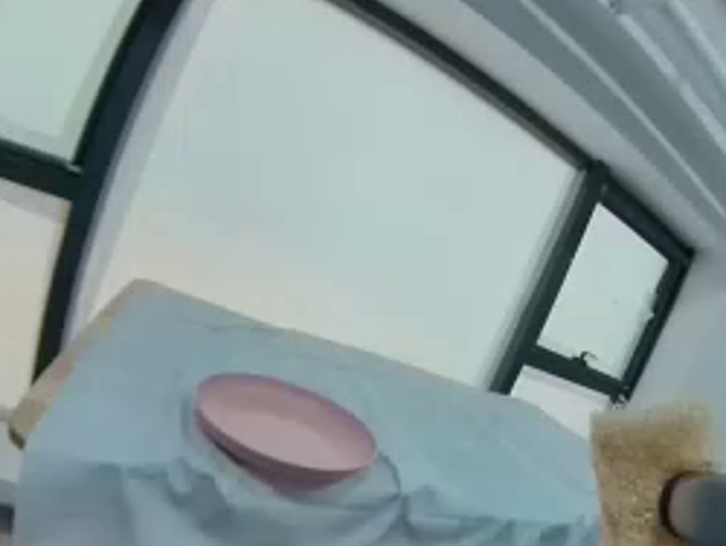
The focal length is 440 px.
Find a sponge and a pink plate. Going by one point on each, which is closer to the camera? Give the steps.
Sponge: pixel (640, 451), depth ≈ 14.3 cm
Pink plate: pixel (280, 431), depth ≈ 57.4 cm
Depths: 14.3 < 57.4
Answer: sponge
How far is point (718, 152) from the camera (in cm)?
152.1
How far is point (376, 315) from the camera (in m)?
1.574
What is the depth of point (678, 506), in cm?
12.9
